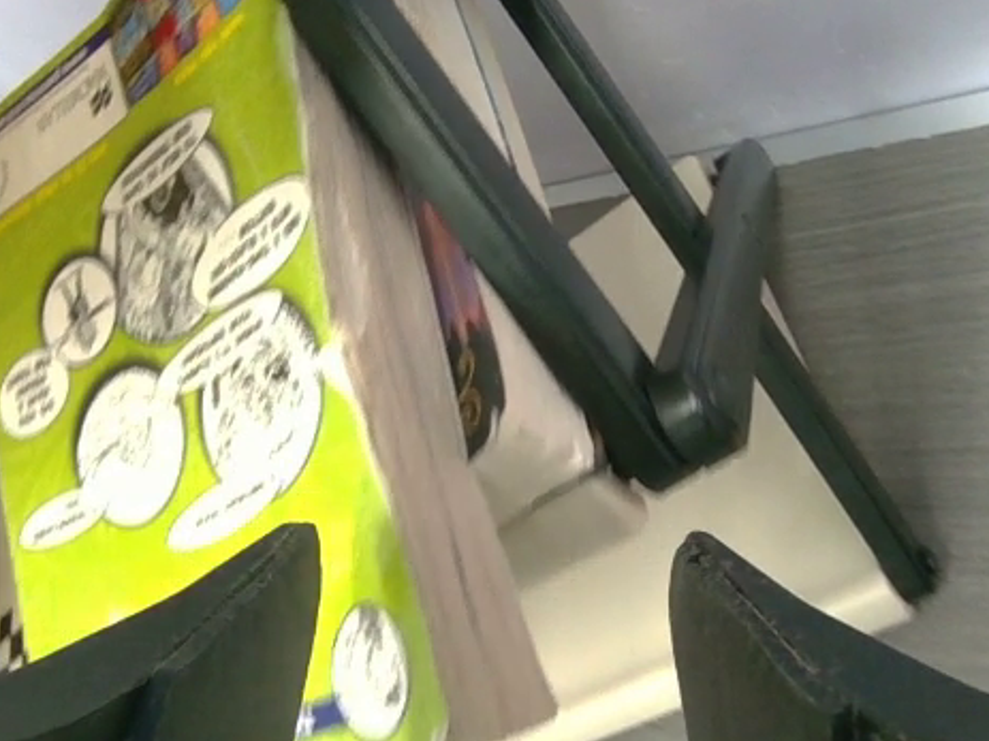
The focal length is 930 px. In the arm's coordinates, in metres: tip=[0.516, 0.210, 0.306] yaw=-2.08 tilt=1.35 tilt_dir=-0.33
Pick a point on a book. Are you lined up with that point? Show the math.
Book: at (221, 393)
Going straight down, the gripper lands at: (946, 715)
Gap right in the picture ≈ -0.065 m
Gap up in the picture ≈ 0.044 m
Picture right, in the arm's axes = (cos(yaw), sin(yaw)) = (cos(-2.08), sin(-2.08)) = (-0.487, -0.873)
Picture up, in the arm's axes = (-sin(yaw), cos(yaw)) = (0.873, -0.487)
Move = gap right × picture right + gap up × picture up = -0.065 × (-0.487, -0.873) + 0.044 × (0.873, -0.487) = (0.070, 0.035) m
Target = tip + move = (0.516, 0.210) + (0.070, 0.035) = (0.586, 0.245) m
Distance to move = √(0.070² + 0.035²) = 0.078 m
Lined up (within 0.02 m)? 0.078 ≥ 0.02, so no
